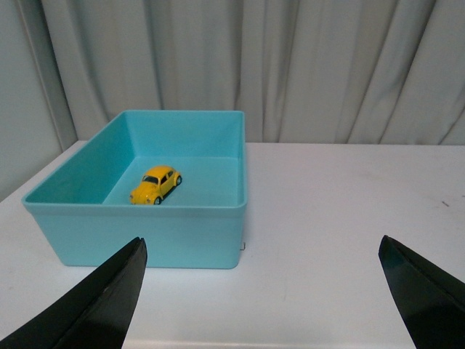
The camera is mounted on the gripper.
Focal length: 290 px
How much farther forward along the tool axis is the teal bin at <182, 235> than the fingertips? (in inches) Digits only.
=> 6.7
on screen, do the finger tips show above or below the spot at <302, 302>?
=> above
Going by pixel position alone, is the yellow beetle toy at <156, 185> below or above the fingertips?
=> above
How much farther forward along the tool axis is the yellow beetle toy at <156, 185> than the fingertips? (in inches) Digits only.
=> 12.2
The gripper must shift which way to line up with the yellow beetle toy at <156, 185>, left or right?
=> left
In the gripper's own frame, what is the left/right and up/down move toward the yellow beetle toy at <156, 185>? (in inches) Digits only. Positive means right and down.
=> [-5.0, 6.6]
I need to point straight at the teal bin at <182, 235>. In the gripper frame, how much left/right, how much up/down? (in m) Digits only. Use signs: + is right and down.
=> [-0.064, 0.147]
